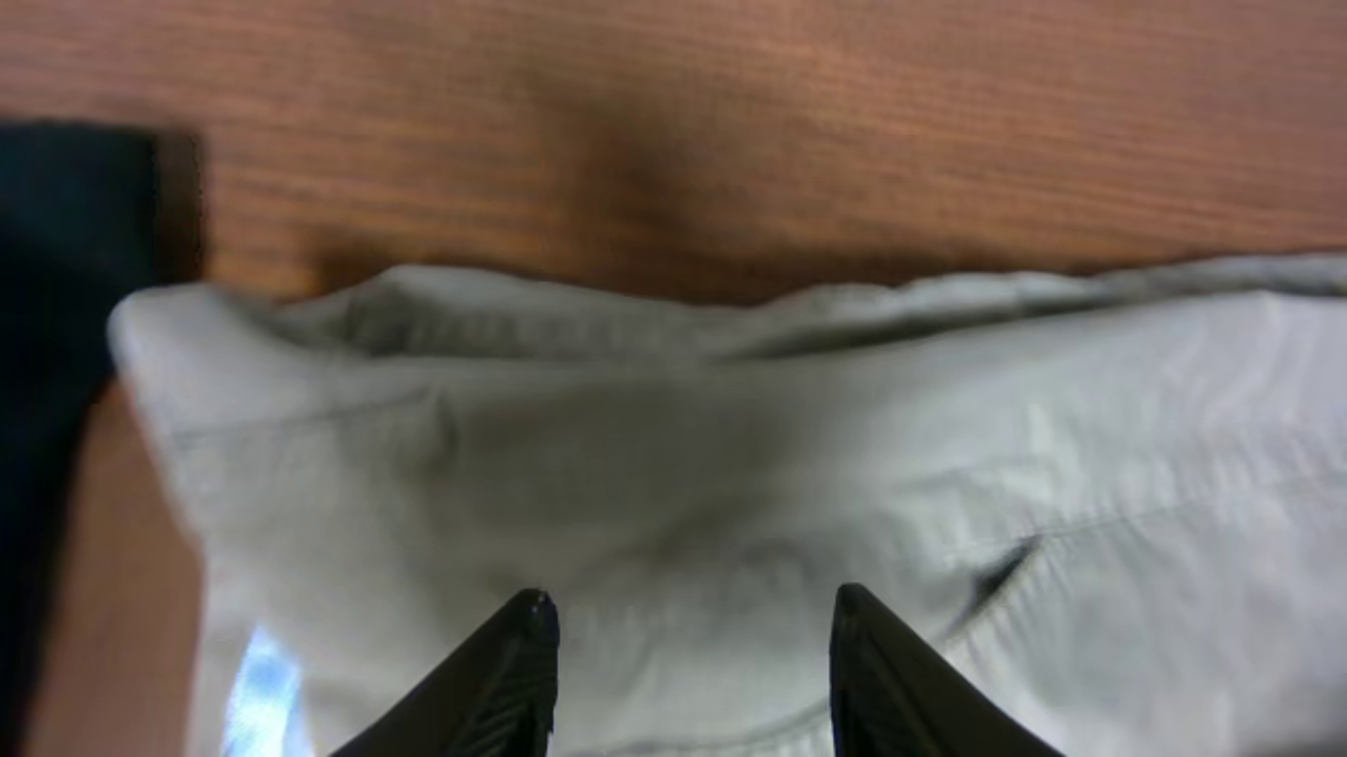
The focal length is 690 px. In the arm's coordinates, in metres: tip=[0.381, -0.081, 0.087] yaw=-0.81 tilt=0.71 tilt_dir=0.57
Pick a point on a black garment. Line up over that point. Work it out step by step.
Black garment: pixel (76, 171)
Going straight down, the gripper lands at: (617, 583)
Gap right in the image ~ -0.133 m
Gap up in the image ~ 0.094 m
Image right, in the arm's axes = (cos(yaw), sin(yaw)) = (cos(-0.81), sin(-0.81)) = (0.689, -0.724)
Image up, in the arm's axes = (-sin(yaw), cos(yaw)) = (0.724, 0.689)
Move = gap right * image right + gap up * image up = -0.133 * (0.689, -0.724) + 0.094 * (0.724, 0.689) = (-0.024, 0.161) m
Goal = tip + move = (0.381, -0.081) + (-0.024, 0.161) = (0.357, 0.080) m
Length of the move = sqrt((-0.024)**2 + 0.161**2) = 0.163 m
Lined up before the move (within 0.02 m)? 0.163 >= 0.02, so no
